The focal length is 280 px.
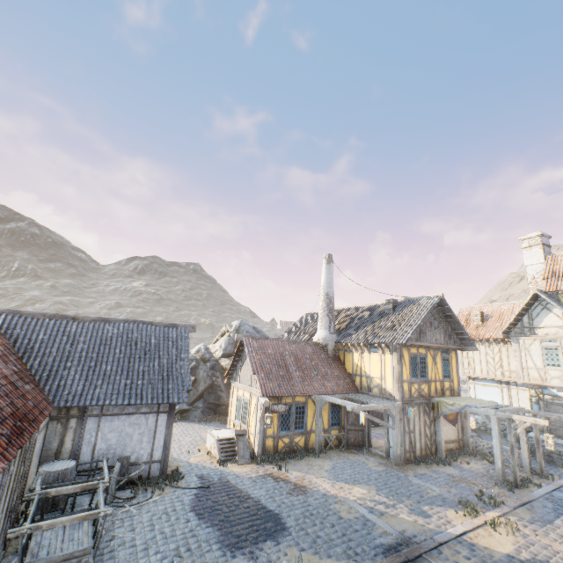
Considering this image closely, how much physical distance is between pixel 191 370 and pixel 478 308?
2495 centimetres

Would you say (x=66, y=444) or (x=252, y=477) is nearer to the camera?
(x=66, y=444)

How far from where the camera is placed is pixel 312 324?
947 inches

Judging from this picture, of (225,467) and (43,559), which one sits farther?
(225,467)

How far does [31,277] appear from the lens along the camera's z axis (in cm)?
7338

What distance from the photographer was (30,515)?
22.0 feet

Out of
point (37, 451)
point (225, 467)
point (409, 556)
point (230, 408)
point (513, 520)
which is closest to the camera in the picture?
point (409, 556)

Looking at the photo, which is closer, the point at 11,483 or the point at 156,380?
the point at 11,483

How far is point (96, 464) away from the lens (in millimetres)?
9883

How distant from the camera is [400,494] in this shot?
1097cm

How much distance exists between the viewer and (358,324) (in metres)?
19.0

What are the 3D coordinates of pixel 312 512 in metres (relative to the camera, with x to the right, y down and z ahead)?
(1.04, 7.72, 9.41)

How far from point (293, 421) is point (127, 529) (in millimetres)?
8301

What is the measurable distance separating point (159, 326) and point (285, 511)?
894cm

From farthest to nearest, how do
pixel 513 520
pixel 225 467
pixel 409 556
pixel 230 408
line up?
1. pixel 230 408
2. pixel 225 467
3. pixel 513 520
4. pixel 409 556

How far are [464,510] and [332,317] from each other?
11.4 meters

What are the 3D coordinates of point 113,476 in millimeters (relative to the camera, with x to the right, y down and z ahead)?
(-5600, 6511, 9406)

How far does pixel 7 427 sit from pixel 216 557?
19.1ft

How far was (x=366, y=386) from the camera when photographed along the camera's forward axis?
16484 mm

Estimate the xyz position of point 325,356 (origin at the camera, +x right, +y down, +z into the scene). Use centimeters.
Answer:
(281, 485, 1816)

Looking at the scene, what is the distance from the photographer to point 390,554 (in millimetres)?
7645

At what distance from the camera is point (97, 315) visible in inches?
2598

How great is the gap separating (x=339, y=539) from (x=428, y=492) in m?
5.41
